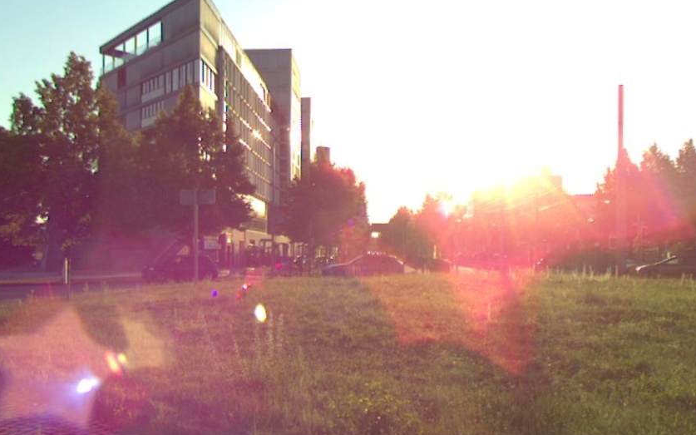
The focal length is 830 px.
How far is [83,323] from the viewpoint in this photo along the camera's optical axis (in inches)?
523

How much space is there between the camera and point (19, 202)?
4646cm

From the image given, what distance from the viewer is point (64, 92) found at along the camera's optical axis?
4788 cm

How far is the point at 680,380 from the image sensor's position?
704cm

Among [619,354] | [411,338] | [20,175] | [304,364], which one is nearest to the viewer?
[304,364]

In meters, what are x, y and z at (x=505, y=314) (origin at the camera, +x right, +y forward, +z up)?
(2.62, 14.01, -1.59)

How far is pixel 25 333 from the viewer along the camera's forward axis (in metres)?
11.7

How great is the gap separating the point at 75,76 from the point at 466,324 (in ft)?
139

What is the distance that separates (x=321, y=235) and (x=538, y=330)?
60.4 metres

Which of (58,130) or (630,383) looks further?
(58,130)

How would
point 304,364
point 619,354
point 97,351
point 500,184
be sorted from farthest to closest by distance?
point 500,184
point 97,351
point 619,354
point 304,364

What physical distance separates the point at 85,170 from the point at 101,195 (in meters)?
2.63

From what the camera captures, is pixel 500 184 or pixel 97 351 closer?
pixel 97 351

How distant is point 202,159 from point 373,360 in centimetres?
4662

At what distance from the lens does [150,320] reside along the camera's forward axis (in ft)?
45.6

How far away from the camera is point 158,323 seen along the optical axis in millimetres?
13289

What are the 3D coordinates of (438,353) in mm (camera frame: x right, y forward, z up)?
(1015, 9427, -1500)

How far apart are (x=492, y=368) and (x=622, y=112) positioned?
104 feet

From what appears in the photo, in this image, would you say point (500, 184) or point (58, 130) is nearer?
point (58, 130)

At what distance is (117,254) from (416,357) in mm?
71603

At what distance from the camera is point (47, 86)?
48.9 metres

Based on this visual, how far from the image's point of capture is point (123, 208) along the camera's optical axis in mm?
47655

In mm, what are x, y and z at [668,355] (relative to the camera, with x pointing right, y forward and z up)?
(3451, 9146, -1453)
